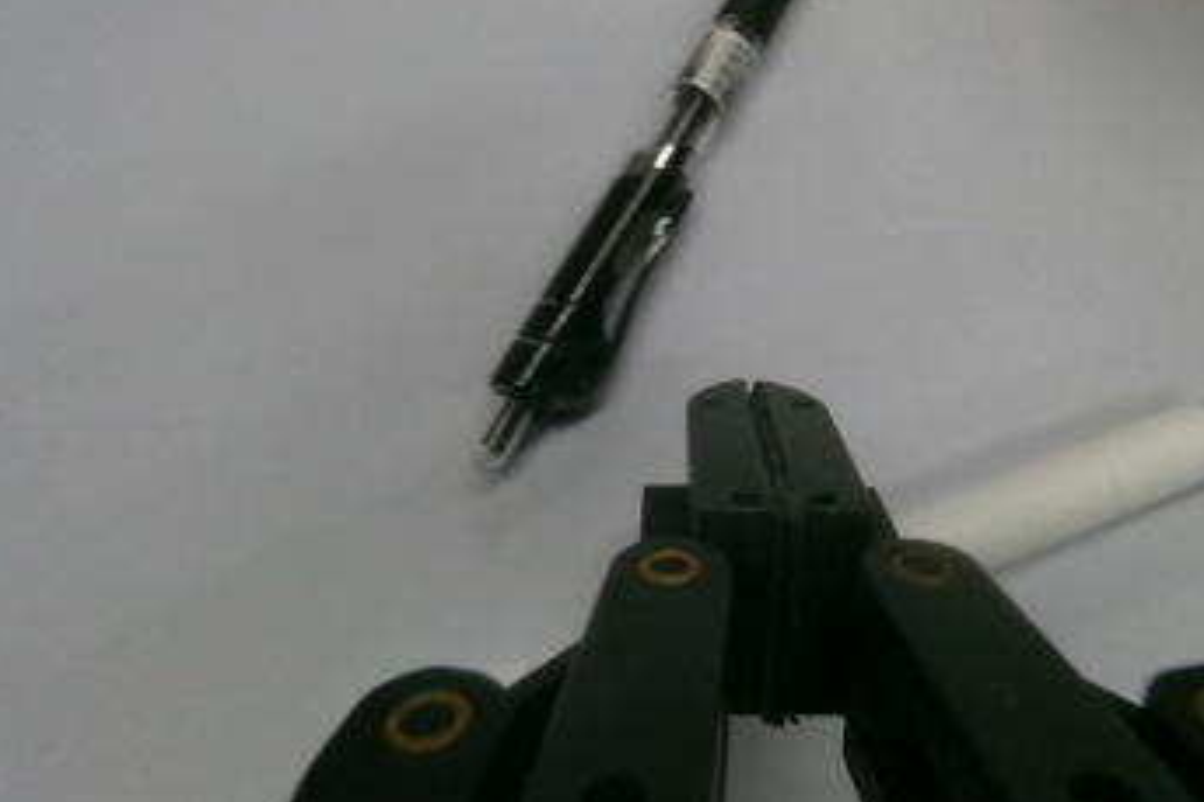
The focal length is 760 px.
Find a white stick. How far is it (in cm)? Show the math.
Position in the image: (1030, 509)
Edges: (1068, 451), (1098, 526)
Size in the image = √((1098 - 1068)² + (526 - 451)²) = 81 px
Physical size ≈ 1.3 cm
Depth = focal length · physical size / size in the image = 760 · 1.3 / 81 = 12.2 cm
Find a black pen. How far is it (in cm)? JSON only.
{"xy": [558, 358], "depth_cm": 12.0}
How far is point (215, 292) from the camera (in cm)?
13.1
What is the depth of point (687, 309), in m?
0.135
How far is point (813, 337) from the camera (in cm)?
13.5
